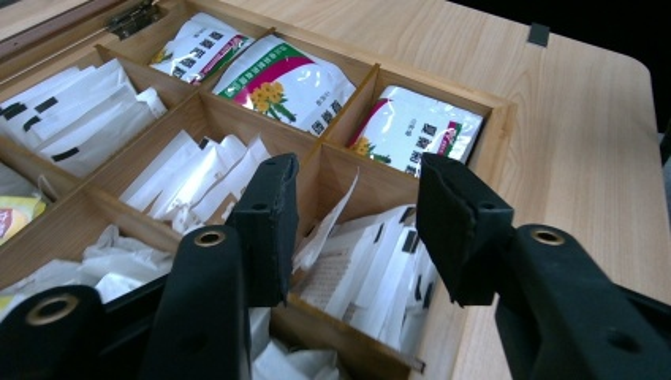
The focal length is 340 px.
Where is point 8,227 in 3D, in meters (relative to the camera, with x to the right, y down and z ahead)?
(-0.130, 0.015, 0.136)

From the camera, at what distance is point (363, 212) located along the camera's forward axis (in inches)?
6.80

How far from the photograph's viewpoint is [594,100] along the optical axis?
0.323 metres

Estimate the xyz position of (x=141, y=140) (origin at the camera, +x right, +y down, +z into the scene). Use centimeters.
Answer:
(-8.7, -2.2, 15.2)

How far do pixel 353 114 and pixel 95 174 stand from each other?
0.121m

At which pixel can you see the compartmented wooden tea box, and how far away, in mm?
[497,135], 169 mm

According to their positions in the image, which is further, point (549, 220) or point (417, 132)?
point (549, 220)

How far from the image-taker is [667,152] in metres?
0.300

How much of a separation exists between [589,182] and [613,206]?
2.3 cm

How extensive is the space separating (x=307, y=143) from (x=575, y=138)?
25.1 centimetres

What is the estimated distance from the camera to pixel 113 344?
60 millimetres

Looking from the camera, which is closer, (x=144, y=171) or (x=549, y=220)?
(x=144, y=171)

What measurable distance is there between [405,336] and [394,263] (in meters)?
0.027

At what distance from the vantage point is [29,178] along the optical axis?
0.153m

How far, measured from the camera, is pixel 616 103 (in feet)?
1.059

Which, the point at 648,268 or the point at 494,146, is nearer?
the point at 494,146

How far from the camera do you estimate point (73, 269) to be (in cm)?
13.3

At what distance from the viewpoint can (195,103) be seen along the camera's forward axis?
0.173 metres
